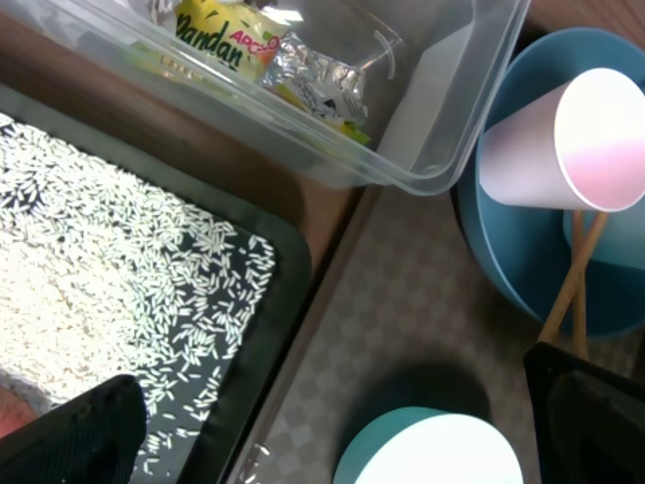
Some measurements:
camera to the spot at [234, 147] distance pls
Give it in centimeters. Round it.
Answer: 25 centimeters
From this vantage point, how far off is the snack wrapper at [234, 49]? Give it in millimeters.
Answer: 238 millimeters
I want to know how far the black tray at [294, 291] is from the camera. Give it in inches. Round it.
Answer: 10 inches
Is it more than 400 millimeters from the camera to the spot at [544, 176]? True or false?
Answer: False
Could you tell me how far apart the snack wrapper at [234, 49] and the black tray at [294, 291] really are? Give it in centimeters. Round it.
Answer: 14 centimeters
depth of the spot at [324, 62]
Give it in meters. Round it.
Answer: 0.25 meters
